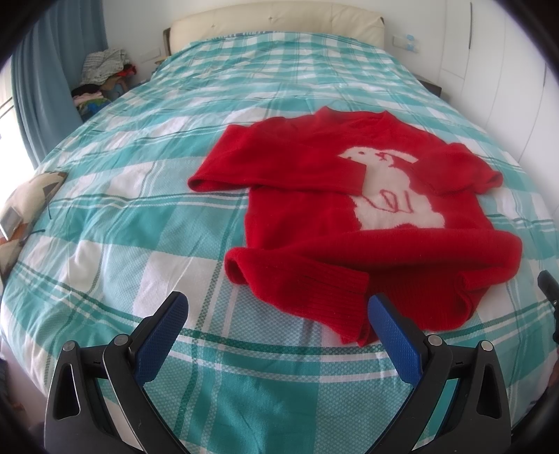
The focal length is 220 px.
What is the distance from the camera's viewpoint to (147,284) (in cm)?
18.4

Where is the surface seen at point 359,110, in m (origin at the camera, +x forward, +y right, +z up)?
(0.382, 0.176, 0.257)

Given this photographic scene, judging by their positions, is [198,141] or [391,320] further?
[198,141]

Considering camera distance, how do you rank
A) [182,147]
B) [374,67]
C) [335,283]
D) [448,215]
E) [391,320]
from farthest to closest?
[374,67] > [182,147] > [448,215] > [335,283] > [391,320]

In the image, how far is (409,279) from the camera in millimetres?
156

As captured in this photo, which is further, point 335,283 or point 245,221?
point 245,221

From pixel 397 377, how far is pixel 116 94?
95.38 inches

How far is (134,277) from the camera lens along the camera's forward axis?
0.189m

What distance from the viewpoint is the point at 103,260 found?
203 mm

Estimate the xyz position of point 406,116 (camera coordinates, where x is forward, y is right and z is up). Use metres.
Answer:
(0.394, 0.311, 0.276)

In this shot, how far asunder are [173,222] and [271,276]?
15.4 cm

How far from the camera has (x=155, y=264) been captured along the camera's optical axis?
197 millimetres

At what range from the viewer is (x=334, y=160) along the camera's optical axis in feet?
0.906

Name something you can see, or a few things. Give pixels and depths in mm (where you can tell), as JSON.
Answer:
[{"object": "patterned pillow", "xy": [24, 209]}, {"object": "small red sweater", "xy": [314, 223], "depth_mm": 219}, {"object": "blue curtain", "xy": [45, 76]}]

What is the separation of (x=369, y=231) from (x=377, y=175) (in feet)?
0.479

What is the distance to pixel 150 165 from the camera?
12.27 inches

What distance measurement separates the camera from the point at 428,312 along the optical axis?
0.141m

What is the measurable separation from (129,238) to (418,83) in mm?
1393
